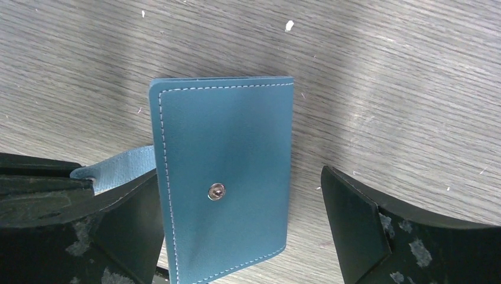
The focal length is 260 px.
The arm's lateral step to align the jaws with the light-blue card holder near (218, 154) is 0.5 in left.
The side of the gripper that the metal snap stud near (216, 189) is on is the left.
